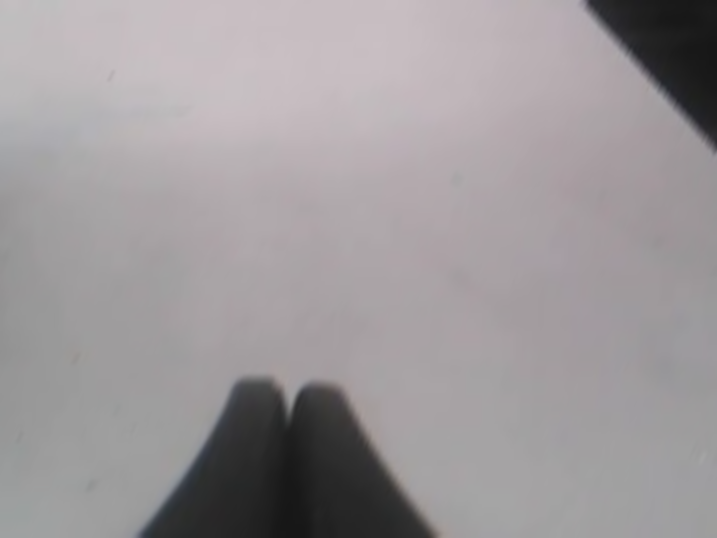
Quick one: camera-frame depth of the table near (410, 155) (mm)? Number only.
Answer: 450
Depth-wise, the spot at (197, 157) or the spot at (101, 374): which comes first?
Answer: spot at (101, 374)
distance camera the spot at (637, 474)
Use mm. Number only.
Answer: 314
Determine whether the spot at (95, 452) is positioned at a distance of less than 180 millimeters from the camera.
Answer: Nope
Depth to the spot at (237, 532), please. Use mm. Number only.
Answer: 84
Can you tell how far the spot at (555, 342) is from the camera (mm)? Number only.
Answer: 357
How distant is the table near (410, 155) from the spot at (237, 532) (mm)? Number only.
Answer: 375
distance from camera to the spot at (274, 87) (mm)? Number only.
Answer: 500
